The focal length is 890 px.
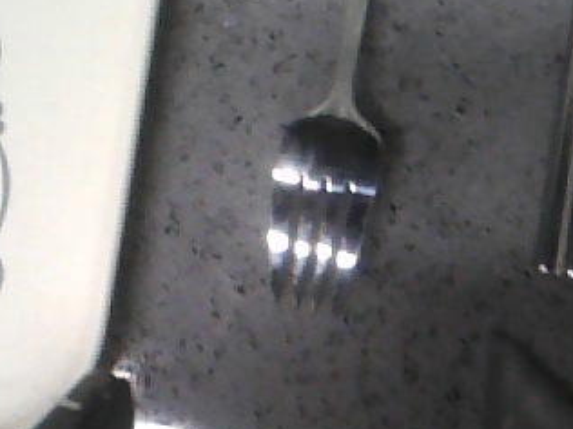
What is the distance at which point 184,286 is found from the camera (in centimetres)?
22.0

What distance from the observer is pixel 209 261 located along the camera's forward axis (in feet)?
0.722

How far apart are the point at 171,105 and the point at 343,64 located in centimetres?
4.4

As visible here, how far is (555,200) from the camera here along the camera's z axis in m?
0.218

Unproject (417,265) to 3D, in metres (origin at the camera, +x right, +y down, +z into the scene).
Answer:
(0.032, 0.012, 0.219)

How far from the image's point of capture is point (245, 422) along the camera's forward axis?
21.8 centimetres

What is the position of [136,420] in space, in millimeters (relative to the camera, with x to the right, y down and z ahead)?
(-36, 50, 218)

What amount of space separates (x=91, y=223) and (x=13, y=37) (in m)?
0.051

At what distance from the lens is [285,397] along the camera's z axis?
0.714 ft

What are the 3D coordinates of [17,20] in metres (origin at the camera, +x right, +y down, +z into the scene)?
(-0.067, -0.049, 0.223)

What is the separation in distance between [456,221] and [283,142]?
0.047 meters

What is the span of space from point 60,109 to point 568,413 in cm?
15.9

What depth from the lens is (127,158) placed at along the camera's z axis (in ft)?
0.693

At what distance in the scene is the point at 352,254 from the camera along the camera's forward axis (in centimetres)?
21.8

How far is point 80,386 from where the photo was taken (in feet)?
0.358

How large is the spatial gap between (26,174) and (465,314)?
4.44 inches

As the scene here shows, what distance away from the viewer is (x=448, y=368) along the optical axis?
217 mm

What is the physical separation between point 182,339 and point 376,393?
0.049m
